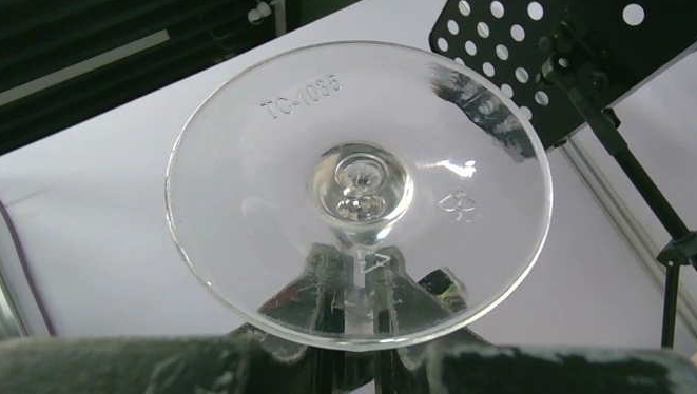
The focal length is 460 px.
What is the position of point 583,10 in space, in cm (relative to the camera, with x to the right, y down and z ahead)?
(26.7, -21.2, 49.4)

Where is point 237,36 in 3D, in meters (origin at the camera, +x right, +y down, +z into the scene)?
(-0.639, -0.934, 2.655)

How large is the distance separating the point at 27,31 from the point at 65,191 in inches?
62.92

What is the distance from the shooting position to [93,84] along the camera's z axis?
96.43 inches

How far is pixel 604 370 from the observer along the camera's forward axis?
0.104ft

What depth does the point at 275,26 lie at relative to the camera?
101.77 inches

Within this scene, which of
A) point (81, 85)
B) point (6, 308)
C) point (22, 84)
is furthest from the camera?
point (81, 85)

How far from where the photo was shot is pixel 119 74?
247.3cm

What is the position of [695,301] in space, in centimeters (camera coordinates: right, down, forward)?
(65.9, 20.0, 82.6)

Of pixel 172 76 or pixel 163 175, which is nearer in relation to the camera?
pixel 163 175

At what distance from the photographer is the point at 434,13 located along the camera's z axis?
95.5cm

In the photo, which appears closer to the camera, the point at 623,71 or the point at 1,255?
the point at 623,71

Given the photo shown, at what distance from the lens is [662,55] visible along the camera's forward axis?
1.488ft

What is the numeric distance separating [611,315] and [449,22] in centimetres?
61.8

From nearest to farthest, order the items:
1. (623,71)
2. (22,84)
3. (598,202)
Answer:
(623,71)
(598,202)
(22,84)

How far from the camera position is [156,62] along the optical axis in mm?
2534

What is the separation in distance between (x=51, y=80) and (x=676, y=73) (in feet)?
8.422

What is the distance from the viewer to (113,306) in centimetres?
77.8

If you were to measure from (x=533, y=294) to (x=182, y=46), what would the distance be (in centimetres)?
233.4

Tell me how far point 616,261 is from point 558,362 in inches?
38.70

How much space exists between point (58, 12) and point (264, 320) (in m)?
2.368

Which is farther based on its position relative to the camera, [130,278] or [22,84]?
[22,84]

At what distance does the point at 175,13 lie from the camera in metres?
2.288
